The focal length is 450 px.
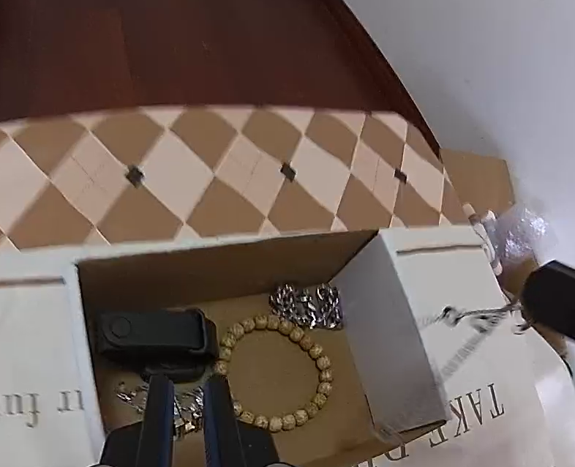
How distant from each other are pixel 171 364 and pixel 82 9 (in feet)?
3.943

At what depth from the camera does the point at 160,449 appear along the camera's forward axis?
0.078 m

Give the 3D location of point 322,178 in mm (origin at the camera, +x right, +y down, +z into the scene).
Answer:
(30, -45, 373)

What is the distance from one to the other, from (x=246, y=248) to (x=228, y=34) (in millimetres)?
1144

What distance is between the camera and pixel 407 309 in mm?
252

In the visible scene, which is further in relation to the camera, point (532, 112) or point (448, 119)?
point (448, 119)

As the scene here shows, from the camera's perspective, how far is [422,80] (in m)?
1.167

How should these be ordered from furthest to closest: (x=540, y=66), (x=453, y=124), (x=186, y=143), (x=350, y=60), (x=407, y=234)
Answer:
(x=350, y=60), (x=453, y=124), (x=540, y=66), (x=407, y=234), (x=186, y=143)

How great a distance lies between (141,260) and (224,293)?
0.075 metres

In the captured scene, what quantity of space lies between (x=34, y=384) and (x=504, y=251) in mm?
890

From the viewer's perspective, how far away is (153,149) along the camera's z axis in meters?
0.324

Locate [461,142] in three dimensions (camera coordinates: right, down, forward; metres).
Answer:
(0.451, -0.232, 1.070)

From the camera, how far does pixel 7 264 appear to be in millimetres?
239

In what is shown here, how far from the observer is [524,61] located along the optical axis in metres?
0.852

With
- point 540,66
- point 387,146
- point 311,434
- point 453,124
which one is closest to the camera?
point 311,434

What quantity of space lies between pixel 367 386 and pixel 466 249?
187 mm

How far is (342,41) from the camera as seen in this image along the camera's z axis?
1421 millimetres

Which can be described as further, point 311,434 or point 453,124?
point 453,124

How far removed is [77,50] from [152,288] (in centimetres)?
99.3

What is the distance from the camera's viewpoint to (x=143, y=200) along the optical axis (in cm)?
29.9

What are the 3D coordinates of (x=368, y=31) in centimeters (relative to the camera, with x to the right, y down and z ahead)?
(28.7, -64.7, 133.8)

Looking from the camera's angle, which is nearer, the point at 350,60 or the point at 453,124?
the point at 453,124

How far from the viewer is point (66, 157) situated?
0.292m
